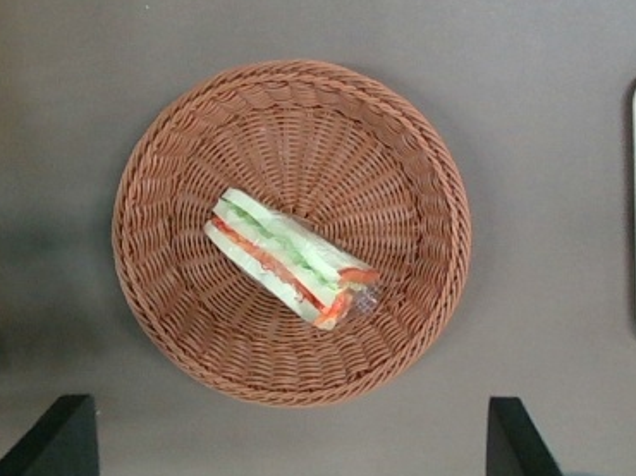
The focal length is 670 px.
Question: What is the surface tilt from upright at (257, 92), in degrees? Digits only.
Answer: 30

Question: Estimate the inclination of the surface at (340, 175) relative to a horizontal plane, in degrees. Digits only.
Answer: 1

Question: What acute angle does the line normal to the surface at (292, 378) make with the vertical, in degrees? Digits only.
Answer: 57

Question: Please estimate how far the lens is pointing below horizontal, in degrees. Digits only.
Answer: 75

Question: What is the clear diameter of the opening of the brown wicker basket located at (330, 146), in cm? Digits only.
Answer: 27.3

